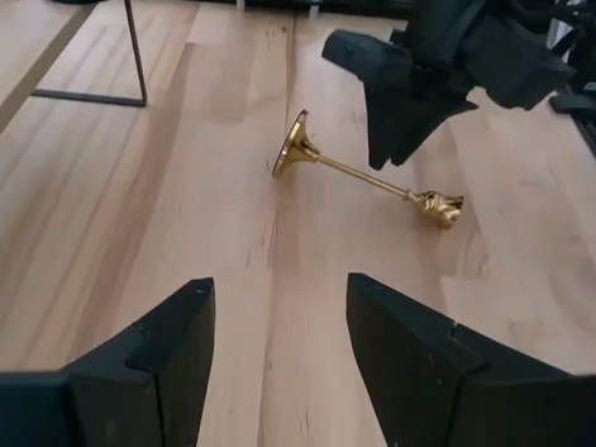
[INFO] the gold holder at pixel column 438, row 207 approach depth from the gripper tips (m): 0.241
[INFO] the gold holder sideways correction (m): 0.155 to the right
